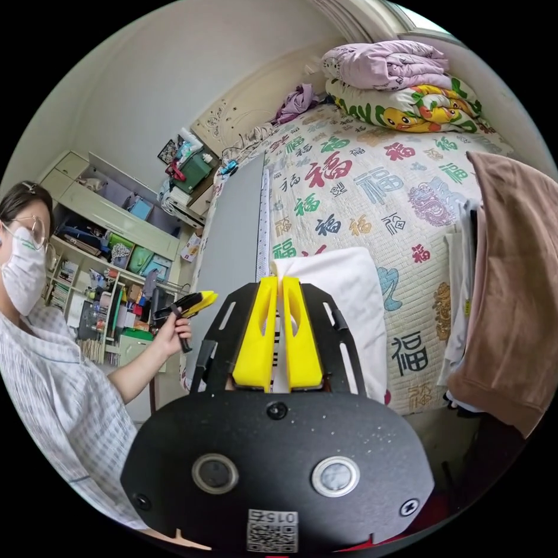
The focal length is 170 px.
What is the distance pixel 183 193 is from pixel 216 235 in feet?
6.269

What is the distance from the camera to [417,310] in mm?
374

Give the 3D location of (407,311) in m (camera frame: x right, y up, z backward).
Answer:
(0.373, -0.092, -0.391)

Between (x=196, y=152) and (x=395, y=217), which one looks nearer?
(x=395, y=217)

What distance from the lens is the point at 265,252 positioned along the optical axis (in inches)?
32.63

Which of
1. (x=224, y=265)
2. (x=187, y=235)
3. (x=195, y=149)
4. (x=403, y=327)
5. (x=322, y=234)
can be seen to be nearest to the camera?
(x=403, y=327)

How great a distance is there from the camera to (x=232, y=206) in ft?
4.176

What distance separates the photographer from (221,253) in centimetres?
108.8

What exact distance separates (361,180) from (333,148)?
0.409m

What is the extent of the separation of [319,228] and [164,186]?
9.436 ft

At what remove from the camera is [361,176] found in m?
0.632

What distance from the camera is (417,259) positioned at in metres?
0.413

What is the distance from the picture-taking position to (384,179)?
55.7cm

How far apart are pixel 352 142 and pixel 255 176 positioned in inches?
32.11

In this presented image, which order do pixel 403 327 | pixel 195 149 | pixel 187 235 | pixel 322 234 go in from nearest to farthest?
pixel 403 327
pixel 322 234
pixel 195 149
pixel 187 235

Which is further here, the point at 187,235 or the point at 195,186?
the point at 187,235

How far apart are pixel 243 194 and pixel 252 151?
88.7cm

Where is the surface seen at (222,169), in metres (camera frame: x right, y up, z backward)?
(-0.721, 1.428, -1.823)

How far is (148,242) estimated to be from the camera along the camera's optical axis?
8.693 feet

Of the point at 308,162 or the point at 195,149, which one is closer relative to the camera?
the point at 308,162

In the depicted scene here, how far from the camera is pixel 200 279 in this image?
3.792ft

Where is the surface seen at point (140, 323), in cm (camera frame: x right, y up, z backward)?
(-269.7, -85.2, -248.7)

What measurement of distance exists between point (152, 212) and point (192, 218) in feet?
4.604
